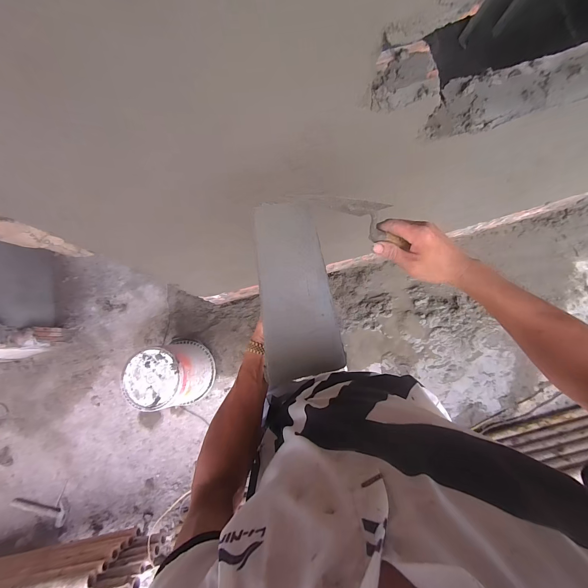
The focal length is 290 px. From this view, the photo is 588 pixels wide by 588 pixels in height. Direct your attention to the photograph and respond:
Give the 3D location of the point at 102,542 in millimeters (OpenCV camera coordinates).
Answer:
(-797, 1037, 1200)

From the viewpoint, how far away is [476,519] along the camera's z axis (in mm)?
193

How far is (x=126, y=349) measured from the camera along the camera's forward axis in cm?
154.9

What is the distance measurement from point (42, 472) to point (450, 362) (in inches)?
82.32

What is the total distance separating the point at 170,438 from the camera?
1412 millimetres

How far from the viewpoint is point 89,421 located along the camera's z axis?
4.851 feet

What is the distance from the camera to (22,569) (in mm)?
1169

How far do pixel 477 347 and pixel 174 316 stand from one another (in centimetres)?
152.9

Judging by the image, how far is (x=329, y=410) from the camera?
0.393m

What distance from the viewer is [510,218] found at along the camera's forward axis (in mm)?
1387

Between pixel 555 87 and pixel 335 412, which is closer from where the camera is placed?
pixel 335 412

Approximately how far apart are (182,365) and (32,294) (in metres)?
0.977

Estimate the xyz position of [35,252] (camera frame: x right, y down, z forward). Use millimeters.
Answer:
(-1359, -218, 1515)

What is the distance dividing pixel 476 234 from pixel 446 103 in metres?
1.067

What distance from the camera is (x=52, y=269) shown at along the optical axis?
1.579 meters

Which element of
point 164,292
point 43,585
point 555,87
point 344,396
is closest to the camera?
point 344,396

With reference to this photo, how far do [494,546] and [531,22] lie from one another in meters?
2.368

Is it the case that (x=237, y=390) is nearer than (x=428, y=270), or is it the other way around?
(x=428, y=270)

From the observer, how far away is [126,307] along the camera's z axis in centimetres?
158.2

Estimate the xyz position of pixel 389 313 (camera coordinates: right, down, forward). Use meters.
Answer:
(0.483, 0.098, 1.457)

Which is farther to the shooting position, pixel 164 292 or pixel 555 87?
pixel 164 292

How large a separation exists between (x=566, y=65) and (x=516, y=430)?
132.6 centimetres

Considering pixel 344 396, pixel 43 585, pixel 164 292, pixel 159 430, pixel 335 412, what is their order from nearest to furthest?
1. pixel 335 412
2. pixel 344 396
3. pixel 43 585
4. pixel 159 430
5. pixel 164 292
